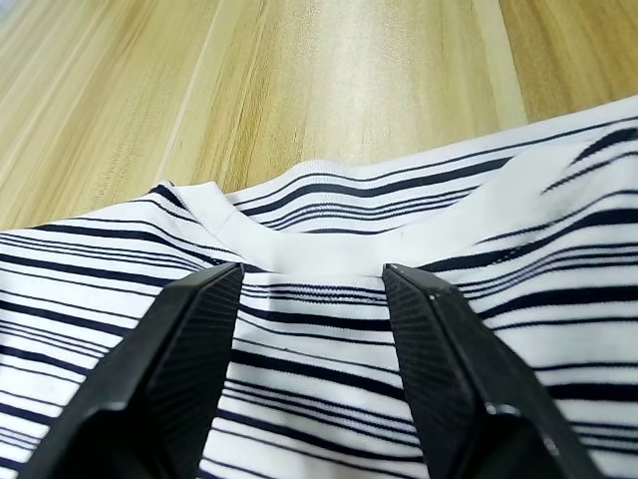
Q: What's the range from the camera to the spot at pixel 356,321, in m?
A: 0.103m.
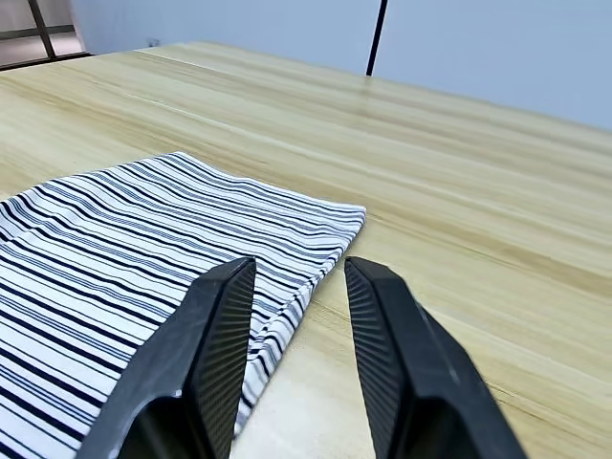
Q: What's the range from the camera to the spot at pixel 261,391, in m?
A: 0.175m.
